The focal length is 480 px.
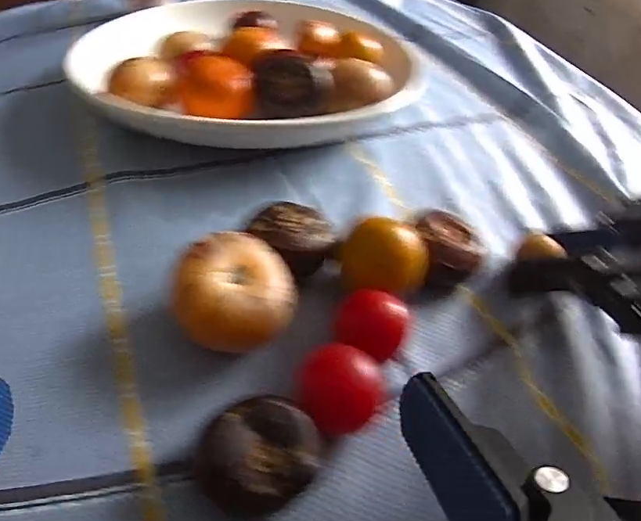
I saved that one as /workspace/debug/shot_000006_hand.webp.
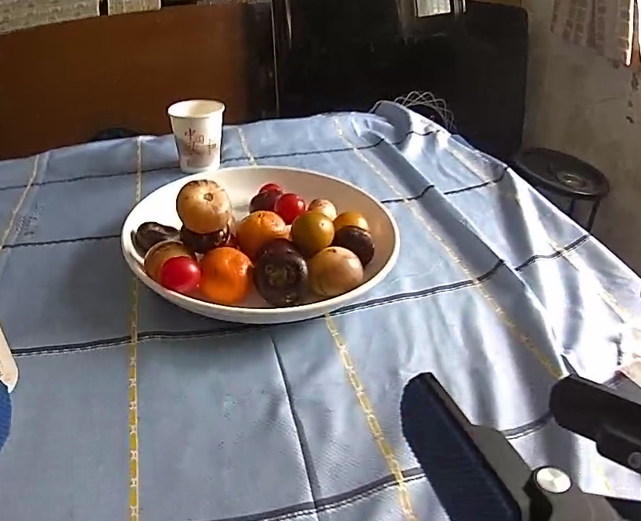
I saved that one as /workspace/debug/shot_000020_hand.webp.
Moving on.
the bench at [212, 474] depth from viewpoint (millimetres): 269
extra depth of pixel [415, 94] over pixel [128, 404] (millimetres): 1191
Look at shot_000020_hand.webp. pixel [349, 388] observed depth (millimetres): 337
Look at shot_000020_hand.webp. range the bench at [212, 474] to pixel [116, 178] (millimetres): 453
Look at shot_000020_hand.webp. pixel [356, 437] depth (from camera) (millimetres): 303
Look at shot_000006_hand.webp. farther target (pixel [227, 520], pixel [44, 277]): pixel [44, 277]
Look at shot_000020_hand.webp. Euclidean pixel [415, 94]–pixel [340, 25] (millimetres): 341
